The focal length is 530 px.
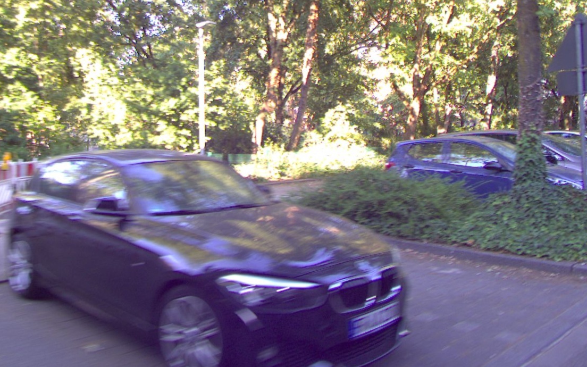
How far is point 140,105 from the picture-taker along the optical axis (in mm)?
14584

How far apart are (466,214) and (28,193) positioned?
605 cm

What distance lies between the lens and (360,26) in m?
35.0

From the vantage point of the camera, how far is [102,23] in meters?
15.7

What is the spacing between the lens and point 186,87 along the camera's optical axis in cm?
1573

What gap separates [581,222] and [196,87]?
10663mm

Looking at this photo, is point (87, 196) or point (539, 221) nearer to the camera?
point (87, 196)

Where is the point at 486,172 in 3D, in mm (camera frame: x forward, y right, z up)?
(9644, 3192, 214)

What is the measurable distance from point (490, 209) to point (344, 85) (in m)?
16.0

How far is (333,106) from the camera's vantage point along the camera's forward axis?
24.5 m

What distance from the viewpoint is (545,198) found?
24.1ft

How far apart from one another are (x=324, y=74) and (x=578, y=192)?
642 inches

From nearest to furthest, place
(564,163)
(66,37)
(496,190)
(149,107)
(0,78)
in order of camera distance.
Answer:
1. (496,190)
2. (564,163)
3. (0,78)
4. (149,107)
5. (66,37)

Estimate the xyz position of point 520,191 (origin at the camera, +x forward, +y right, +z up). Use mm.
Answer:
(7690, 2965, -67)

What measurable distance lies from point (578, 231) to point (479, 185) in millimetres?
2799

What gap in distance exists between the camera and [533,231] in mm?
7151

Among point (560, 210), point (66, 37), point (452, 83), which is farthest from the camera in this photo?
point (452, 83)

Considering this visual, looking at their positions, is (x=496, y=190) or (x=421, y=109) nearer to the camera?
(x=496, y=190)

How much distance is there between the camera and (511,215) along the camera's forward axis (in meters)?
7.48

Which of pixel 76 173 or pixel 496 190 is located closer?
pixel 76 173

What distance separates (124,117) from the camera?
1601cm

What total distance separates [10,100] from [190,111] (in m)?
4.96

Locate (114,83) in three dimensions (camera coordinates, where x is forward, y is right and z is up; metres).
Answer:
(14.82, -5.30, 2.82)
